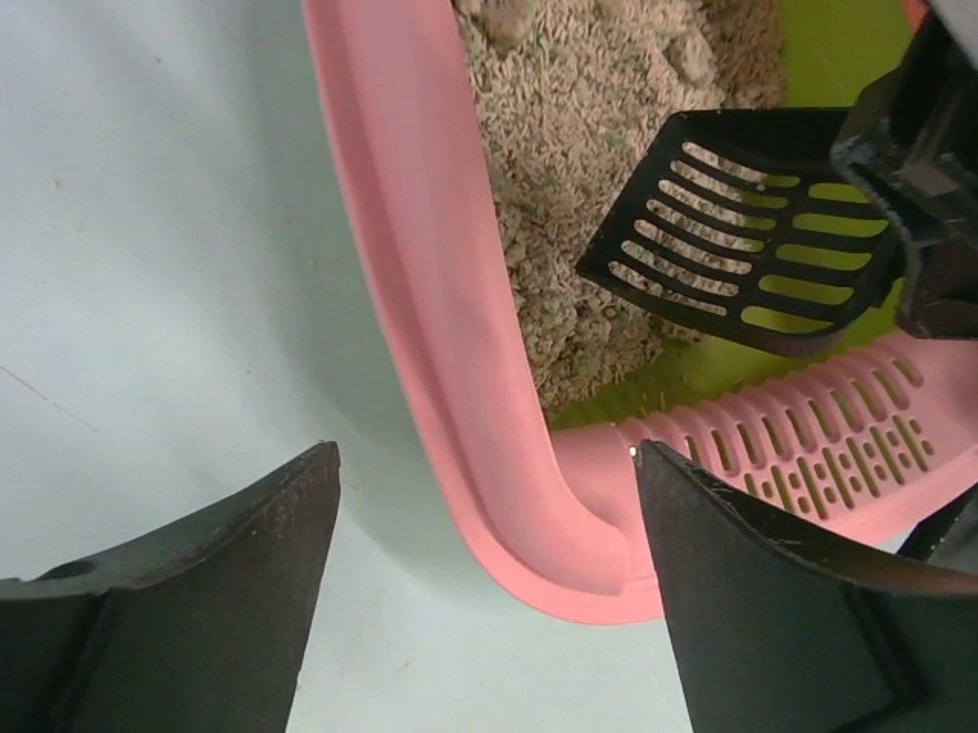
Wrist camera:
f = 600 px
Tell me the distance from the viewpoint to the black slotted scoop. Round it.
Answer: 10 inches
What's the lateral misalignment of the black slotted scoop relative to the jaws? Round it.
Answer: 4 inches right
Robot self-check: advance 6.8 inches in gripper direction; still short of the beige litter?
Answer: yes
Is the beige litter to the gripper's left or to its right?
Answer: right
